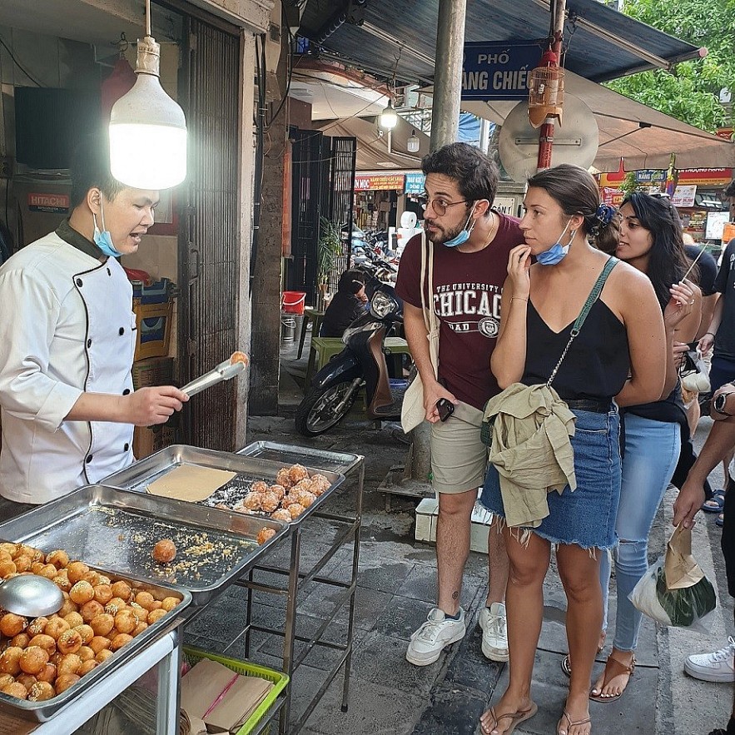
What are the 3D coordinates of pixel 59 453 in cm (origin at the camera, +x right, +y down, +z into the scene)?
(-98, 27, 227)

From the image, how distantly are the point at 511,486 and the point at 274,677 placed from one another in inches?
39.4

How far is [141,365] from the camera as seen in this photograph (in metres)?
4.60

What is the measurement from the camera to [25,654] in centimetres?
133

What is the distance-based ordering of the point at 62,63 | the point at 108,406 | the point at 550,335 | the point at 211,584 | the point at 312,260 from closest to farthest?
1. the point at 211,584
2. the point at 108,406
3. the point at 550,335
4. the point at 62,63
5. the point at 312,260

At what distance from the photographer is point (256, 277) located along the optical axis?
706cm

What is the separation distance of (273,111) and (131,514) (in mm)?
5644

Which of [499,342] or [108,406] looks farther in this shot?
[499,342]

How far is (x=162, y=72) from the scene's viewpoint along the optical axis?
4.63 meters

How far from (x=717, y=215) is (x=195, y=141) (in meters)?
18.1

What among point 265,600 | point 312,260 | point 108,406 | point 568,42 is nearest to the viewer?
point 108,406

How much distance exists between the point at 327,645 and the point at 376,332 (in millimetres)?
3781

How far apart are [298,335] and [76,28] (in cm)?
609

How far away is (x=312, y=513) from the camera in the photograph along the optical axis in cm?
218

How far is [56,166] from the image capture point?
4.98 m

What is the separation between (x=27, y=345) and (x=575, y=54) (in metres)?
6.97

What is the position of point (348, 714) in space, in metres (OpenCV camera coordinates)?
(-0.07, 1.35, 2.77)

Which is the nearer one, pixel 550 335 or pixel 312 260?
pixel 550 335

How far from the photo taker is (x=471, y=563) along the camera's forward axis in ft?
13.4

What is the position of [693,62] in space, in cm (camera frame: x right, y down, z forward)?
(708, -661, 1549)

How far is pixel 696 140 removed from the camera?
27.9 feet

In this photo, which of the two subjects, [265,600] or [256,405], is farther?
[256,405]

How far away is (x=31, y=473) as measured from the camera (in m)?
2.23
